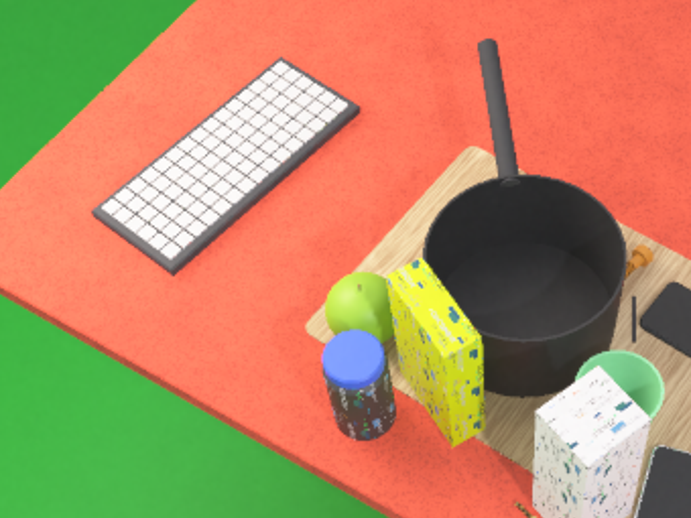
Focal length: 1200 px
- depth of the pot at column 529, row 265 (meters): 1.29
- the box at column 437, row 350 depth from viewpoint (meters): 1.04
- lens-to-jar at column 358, row 384 distance (meters): 1.10
- real distance the pot at column 529, row 265 to pixel column 500, row 261 (meters): 0.03
- viewer distance to pixel column 338, row 372 (meters): 1.11
